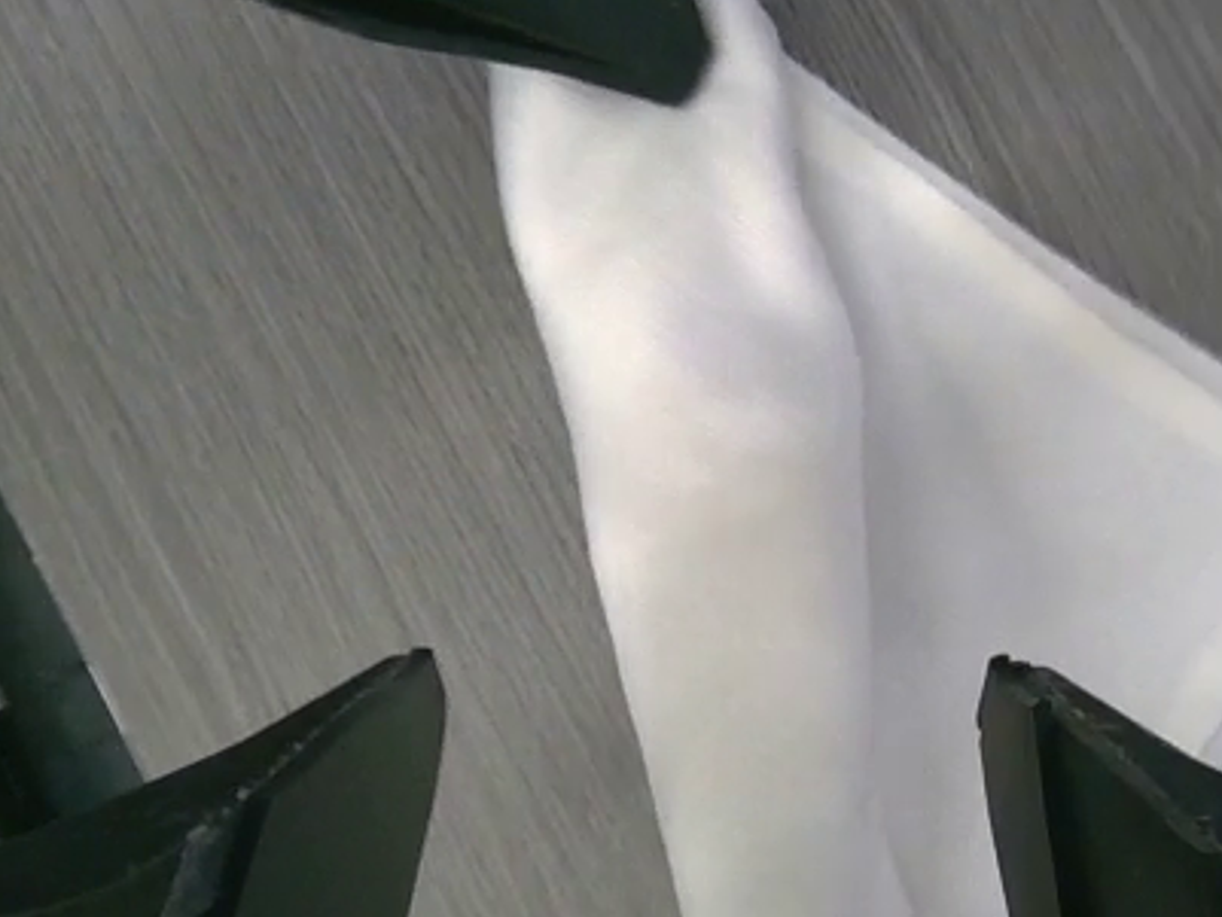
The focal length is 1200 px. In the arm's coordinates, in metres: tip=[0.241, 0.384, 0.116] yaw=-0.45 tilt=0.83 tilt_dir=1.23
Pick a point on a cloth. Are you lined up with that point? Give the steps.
Cloth: at (888, 452)
Where the gripper would land if lowered vertically: (767, 629)
Gap right in the image ≈ 0.023 m
Gap up in the image ≈ 0.033 m
Image right, in the arm's axes = (cos(yaw), sin(yaw)) = (cos(-0.45), sin(-0.45)) = (0.900, -0.435)
Image up, in the arm's axes = (-sin(yaw), cos(yaw)) = (0.435, 0.900)
Move = gap right × image right + gap up × image up = 0.023 × (0.900, -0.435) + 0.033 × (0.435, 0.900) = (0.035, 0.020) m
Goal = tip + move = (0.241, 0.384) + (0.035, 0.020) = (0.276, 0.404) m
Length of the move = √(0.035² + 0.020²) = 0.040 m
Lined up (within 0.02 m)? 0.040 ≥ 0.02, so no
